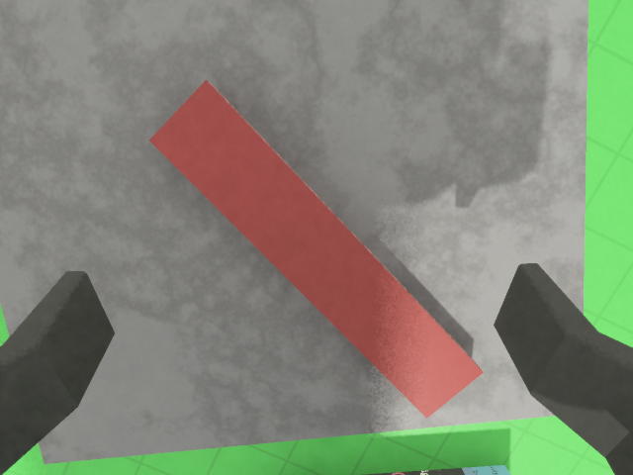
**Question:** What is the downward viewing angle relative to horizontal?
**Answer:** roughly 80°

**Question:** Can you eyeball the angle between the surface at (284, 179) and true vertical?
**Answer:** roughly 90°

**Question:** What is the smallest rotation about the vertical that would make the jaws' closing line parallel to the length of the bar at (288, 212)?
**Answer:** roughly 47°

